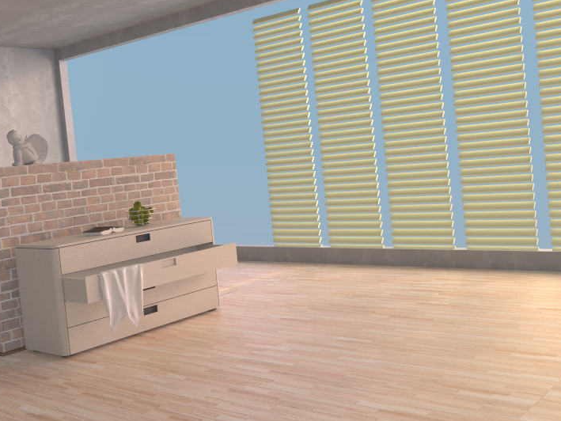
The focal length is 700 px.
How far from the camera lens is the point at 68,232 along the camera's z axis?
4324mm

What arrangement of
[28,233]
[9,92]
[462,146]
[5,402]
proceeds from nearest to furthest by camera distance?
1. [5,402]
2. [28,233]
3. [462,146]
4. [9,92]

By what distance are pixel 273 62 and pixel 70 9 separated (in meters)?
1.93

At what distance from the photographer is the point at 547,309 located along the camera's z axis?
383 cm

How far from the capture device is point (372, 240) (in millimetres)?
5797

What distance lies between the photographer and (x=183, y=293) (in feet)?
14.5

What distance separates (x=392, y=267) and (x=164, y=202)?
191cm

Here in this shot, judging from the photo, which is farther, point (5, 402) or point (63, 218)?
point (63, 218)

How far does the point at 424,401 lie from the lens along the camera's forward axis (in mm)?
2671

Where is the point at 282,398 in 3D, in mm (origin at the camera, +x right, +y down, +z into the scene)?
(7, 758, 2864)

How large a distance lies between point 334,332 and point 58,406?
1.45 metres

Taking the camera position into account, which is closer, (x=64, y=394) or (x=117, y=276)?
(x=64, y=394)

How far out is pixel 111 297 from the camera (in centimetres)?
375

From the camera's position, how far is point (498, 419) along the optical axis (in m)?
2.43

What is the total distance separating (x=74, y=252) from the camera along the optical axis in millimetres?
3833

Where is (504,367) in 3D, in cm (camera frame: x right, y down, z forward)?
(94, 66, 296)

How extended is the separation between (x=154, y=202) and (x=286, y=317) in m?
1.29

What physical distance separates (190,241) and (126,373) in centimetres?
121

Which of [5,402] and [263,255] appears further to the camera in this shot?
[263,255]

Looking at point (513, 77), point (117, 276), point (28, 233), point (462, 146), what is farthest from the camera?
point (462, 146)

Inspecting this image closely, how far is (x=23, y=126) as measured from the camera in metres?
8.05

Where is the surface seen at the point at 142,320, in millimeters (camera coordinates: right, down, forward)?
(-810, 644, 4175)

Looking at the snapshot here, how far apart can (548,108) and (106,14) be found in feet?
13.7
